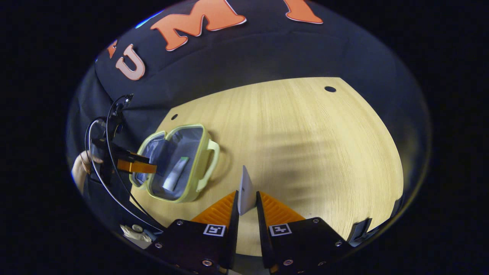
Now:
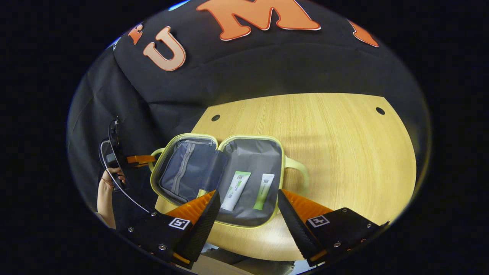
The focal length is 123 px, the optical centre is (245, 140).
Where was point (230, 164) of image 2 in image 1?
[175, 151]
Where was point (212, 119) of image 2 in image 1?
[172, 118]
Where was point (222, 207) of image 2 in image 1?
[165, 187]
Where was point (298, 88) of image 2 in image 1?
[240, 80]
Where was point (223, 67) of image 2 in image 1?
[173, 72]
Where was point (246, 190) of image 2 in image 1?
[184, 172]
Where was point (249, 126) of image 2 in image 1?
[195, 120]
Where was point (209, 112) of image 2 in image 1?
[171, 113]
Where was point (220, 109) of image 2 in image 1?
[179, 109]
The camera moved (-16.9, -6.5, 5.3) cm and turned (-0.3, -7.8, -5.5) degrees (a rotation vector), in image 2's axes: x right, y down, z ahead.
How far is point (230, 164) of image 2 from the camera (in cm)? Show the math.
Same point in image 1: (175, 151)
Lens distortion: too large to triangulate
Depth by eye ~ 41.3 cm
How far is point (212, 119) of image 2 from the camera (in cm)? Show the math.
Same point in image 1: (172, 118)
Lens distortion: too large to triangulate
Depth by eye ~ 67.9 cm
